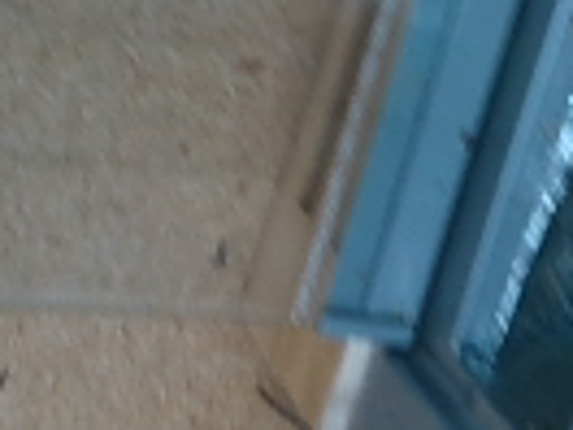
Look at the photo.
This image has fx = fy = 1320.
When you look at this picture and think about how far things are from the camera, which would you say is nearer, the surface at (6,358) or the surface at (401,284)? Answer in a sentence.
From the camera's viewpoint, the closer of the surface at (6,358) and the surface at (401,284) is the surface at (401,284).

How far off is the surface at (388,314) from the surface at (6,358)? Answer in a sentence.
Measured point to point, the surface at (6,358) and the surface at (388,314) are 4.5 inches apart.

distance from the surface at (410,106) to the surface at (336,254)? Answer in a sentence.
As the crow flies, the surface at (410,106) to the surface at (336,254) is 1.6 inches.

Does the surface at (410,106) or the surface at (262,384) sit farther from the camera? Answer in a sentence.
Between the surface at (410,106) and the surface at (262,384), the greater distance from the camera belongs to the surface at (262,384).

Please give distance of the surface at (536,388) from the surface at (401,284). Answer in a sentence.
The direct distance between the surface at (536,388) and the surface at (401,284) works out to 1.6 inches.

Give me the depth of the surface at (536,388). Answer in a sentence.
The camera depth at the surface at (536,388) is 11.8 inches.

